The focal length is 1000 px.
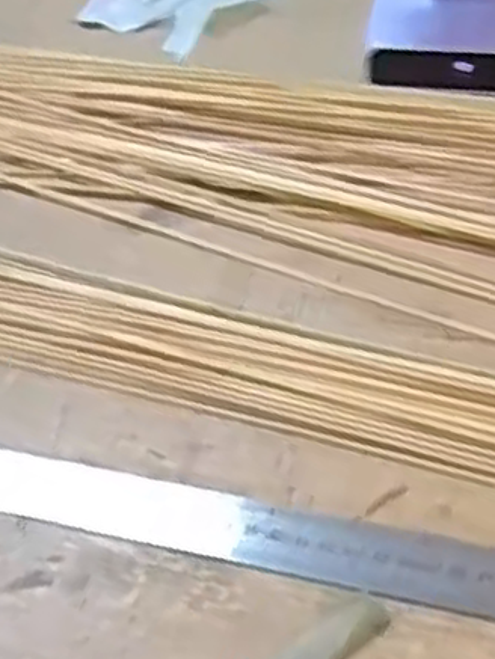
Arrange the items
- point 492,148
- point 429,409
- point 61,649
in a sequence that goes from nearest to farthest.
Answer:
point 61,649 < point 429,409 < point 492,148

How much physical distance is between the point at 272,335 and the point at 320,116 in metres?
0.17

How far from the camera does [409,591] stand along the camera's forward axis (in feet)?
1.31

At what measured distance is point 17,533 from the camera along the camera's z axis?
1.439ft

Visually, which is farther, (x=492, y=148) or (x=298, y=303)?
(x=492, y=148)

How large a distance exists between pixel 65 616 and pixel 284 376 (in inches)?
5.55

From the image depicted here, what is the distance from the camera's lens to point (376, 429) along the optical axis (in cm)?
46.1

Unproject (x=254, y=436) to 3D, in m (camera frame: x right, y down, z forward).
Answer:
(0.003, 0.046, 0.456)

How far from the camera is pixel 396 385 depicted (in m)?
0.48

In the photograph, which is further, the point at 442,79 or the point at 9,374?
the point at 442,79

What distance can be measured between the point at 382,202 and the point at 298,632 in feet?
0.80

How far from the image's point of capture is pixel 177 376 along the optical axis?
0.48 meters

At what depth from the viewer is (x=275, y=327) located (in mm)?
494

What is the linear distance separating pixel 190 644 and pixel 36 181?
28.4 centimetres

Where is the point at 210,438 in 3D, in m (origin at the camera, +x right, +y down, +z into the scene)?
(-0.016, 0.047, 0.455)

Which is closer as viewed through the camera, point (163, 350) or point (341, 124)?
point (163, 350)

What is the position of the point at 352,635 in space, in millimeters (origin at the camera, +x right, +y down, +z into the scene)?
(39, 111, 389)

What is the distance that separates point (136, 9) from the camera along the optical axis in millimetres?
703

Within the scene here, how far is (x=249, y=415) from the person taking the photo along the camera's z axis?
0.46 meters

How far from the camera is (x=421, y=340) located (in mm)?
492

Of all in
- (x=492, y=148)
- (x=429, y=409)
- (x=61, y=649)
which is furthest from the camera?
(x=492, y=148)

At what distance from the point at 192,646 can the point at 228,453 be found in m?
0.08

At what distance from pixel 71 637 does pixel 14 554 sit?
1.81 inches
